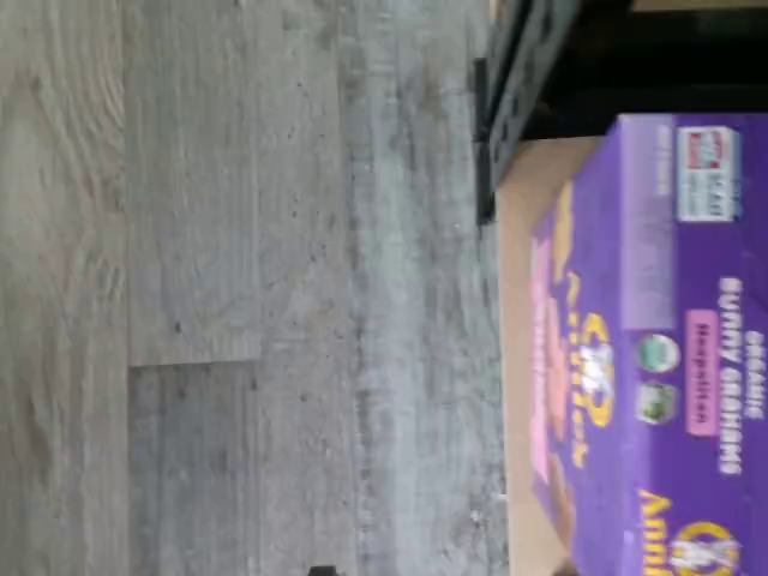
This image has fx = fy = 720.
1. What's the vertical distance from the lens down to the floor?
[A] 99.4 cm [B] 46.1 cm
[B] 46.1 cm
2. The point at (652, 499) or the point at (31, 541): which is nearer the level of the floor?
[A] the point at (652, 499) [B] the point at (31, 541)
[B] the point at (31, 541)
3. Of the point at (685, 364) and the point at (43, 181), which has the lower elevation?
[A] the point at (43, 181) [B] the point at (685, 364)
[A] the point at (43, 181)
